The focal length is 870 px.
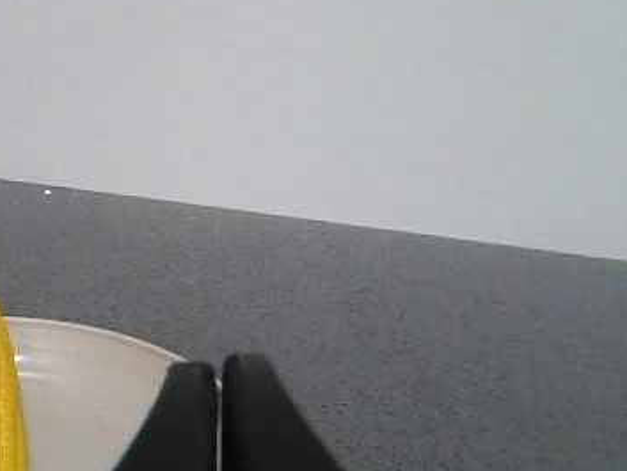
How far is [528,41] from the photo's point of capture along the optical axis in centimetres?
64.9

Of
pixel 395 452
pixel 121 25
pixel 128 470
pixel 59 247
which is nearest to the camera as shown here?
pixel 128 470

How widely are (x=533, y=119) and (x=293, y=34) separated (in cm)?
19.0

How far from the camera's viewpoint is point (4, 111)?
2.091ft

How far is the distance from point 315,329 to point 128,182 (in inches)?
10.42

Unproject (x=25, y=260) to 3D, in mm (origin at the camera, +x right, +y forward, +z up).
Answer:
(-164, 485, -15)

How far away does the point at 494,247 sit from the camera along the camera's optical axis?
602 millimetres

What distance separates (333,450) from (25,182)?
0.350 metres

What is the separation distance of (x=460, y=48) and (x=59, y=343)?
0.397 m

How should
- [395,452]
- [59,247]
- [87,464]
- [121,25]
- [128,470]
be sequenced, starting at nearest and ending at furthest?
[128,470], [87,464], [395,452], [59,247], [121,25]

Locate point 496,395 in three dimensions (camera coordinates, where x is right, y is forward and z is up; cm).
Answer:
(8.4, 42.4, -7.4)

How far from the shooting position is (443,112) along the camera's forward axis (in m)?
0.663

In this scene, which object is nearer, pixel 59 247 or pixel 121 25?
pixel 59 247

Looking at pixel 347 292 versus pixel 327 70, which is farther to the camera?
pixel 327 70

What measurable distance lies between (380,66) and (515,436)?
0.331 m

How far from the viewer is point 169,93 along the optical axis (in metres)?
0.642

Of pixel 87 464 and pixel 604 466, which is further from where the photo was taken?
pixel 604 466

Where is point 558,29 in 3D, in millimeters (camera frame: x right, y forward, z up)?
(175, 647, 149)

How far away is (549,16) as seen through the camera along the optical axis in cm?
64.4

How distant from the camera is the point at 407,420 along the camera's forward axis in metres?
0.389

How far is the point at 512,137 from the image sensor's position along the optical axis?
0.673 m

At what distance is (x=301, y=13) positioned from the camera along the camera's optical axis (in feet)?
2.067

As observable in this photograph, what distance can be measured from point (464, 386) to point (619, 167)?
1.070 ft
